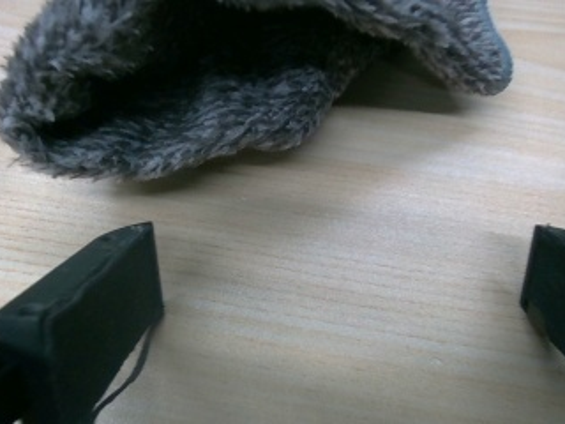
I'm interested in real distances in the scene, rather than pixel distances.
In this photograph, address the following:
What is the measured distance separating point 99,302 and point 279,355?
4.5 centimetres

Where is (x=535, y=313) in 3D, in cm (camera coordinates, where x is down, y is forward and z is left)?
(2.5, 8.9, -6.1)

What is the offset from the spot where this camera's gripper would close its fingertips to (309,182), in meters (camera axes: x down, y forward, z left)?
(-0.015, 0.001, 0.008)

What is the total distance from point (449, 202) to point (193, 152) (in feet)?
0.234

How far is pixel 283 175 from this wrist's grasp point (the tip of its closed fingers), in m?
0.023

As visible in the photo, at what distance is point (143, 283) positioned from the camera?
7.7 centimetres

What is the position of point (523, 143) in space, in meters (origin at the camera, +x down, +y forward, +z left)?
(-0.021, 0.115, -0.075)

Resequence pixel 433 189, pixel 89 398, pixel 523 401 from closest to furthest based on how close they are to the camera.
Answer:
pixel 89 398 → pixel 523 401 → pixel 433 189

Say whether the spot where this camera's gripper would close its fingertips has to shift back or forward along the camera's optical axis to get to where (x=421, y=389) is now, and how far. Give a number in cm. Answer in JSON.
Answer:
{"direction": "back", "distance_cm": 2.5}

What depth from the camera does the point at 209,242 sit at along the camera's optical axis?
10.6cm

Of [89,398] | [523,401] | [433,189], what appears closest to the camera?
[89,398]

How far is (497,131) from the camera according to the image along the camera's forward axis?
0.117 m

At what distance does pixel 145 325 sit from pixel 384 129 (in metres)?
0.087

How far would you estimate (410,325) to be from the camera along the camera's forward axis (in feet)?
0.305

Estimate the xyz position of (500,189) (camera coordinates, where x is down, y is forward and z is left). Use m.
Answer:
(-0.006, 0.108, -0.064)

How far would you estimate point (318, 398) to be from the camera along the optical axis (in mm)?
87

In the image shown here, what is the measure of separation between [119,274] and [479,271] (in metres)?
0.086

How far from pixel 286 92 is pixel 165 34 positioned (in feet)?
0.100

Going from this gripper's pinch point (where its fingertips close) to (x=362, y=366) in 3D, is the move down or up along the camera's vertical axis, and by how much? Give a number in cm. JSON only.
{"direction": "down", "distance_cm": 3.0}

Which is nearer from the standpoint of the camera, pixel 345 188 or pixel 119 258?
pixel 119 258

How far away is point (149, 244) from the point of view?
0.260ft

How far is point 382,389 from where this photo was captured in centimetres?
8.7

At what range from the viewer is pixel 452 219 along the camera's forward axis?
0.105m

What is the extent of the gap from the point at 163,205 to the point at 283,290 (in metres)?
0.043

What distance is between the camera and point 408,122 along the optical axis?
0.395 feet

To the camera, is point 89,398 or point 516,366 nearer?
point 89,398
